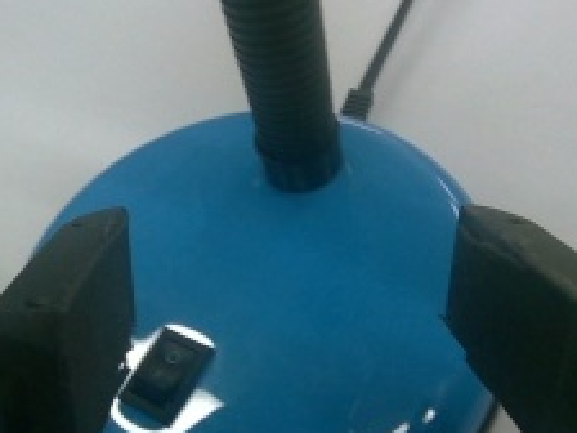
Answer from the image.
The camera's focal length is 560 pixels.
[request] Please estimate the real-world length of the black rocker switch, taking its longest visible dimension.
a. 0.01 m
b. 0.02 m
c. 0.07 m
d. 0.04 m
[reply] b
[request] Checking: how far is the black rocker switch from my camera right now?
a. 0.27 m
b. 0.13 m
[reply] b
